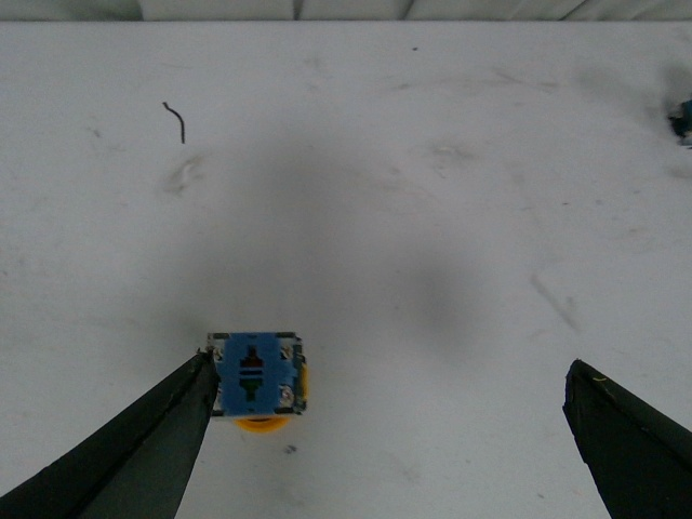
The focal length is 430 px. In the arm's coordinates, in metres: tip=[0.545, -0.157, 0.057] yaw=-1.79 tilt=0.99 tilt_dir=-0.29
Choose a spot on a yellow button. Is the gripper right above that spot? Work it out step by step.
Yellow button: at (256, 373)
Where the gripper would land: (329, 422)
Offset right in the picture ~ -0.033 m
Offset up in the picture ~ 0.007 m
Picture right, in the arm's axes = (cos(yaw), sin(yaw)) = (cos(-1.79), sin(-1.79)) = (-0.217, -0.976)
Picture up, in the arm's axes = (-sin(yaw), cos(yaw)) = (0.976, -0.217)
Move = offset right * picture right + offset up * picture up = -0.033 * (-0.217, -0.976) + 0.007 * (0.976, -0.217) = (0.014, 0.031) m
New position = tip + move = (0.545, -0.157) + (0.014, 0.031) = (0.559, -0.126) m
Distance to move = sqrt(0.014**2 + 0.031**2) = 0.034 m
Lined up (within 0.02 m)? 0.034 >= 0.02, so no
